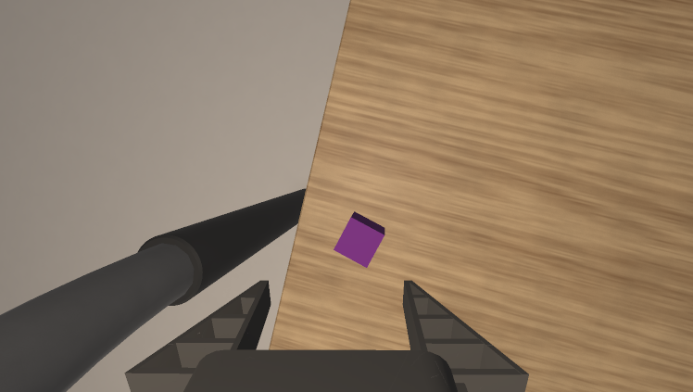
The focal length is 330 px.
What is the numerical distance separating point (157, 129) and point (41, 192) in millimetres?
522

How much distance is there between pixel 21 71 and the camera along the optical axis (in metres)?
1.212

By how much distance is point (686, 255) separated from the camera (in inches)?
14.05

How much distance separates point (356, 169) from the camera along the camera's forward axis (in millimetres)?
391

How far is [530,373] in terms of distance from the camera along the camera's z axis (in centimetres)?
39.1

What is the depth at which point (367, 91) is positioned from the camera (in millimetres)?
380

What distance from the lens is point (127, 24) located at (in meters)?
1.146

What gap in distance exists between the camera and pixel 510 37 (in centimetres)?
35.5

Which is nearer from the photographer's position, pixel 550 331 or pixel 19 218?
pixel 550 331

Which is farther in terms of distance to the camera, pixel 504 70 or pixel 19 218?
pixel 19 218

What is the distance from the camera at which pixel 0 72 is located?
1.222 metres

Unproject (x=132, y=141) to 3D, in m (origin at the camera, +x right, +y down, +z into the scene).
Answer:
(-0.759, -0.197, 1.188)

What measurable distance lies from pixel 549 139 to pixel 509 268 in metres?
0.154

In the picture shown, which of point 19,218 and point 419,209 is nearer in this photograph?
point 419,209

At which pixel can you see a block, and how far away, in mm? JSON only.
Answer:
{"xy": [359, 239], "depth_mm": 357}

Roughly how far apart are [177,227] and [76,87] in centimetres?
61.5

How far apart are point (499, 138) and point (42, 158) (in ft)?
5.105

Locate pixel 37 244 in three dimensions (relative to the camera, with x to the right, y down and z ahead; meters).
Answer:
(-1.156, 0.179, 1.276)
